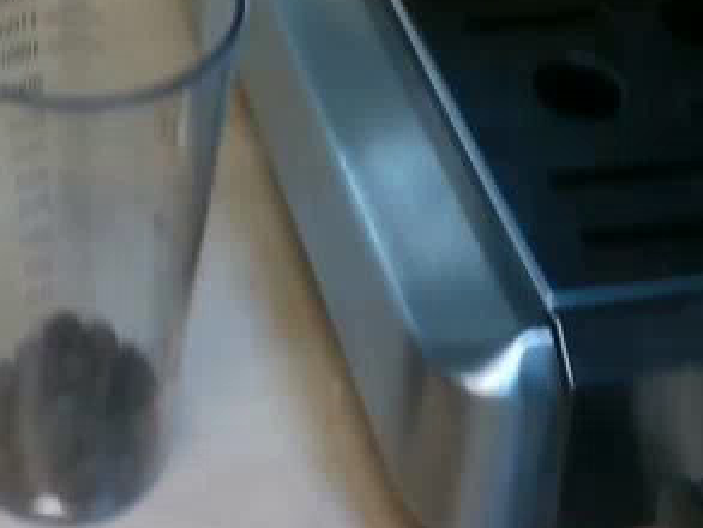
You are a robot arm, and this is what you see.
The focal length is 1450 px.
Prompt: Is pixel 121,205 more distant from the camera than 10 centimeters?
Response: yes

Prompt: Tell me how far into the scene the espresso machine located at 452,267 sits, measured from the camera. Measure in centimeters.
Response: About 27.0 centimeters from the camera.

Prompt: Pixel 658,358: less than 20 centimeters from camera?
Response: no

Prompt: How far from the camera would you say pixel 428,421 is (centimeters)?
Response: Close to 26.5 centimeters.

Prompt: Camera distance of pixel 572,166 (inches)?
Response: 11.4 inches or so.

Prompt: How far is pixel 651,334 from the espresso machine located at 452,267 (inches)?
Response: Close to 1.5 inches.

